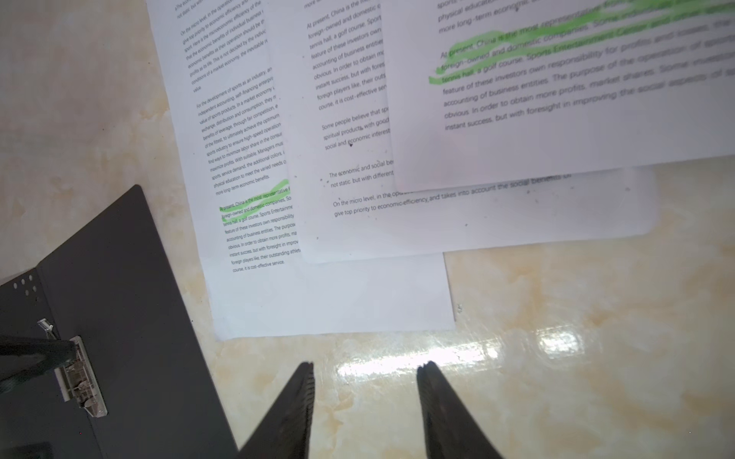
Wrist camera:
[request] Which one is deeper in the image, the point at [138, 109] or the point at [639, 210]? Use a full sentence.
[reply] Of the point at [639, 210] and the point at [138, 109], the more remote from the camera is the point at [138, 109].
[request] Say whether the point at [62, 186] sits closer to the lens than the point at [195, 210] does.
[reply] nope
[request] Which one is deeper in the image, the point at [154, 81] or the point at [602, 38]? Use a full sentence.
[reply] Between the point at [602, 38] and the point at [154, 81], the more distant from the lens is the point at [154, 81].
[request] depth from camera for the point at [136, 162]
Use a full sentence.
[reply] From the viewpoint of this photo, the point at [136, 162] is 25.4 centimeters away.
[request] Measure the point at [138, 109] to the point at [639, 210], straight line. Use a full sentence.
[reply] The point at [138, 109] and the point at [639, 210] sit about 38.4 centimeters from each other.
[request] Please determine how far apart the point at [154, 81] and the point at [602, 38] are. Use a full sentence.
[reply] Going straight from the point at [154, 81] to the point at [602, 38] covers 32.7 centimeters.
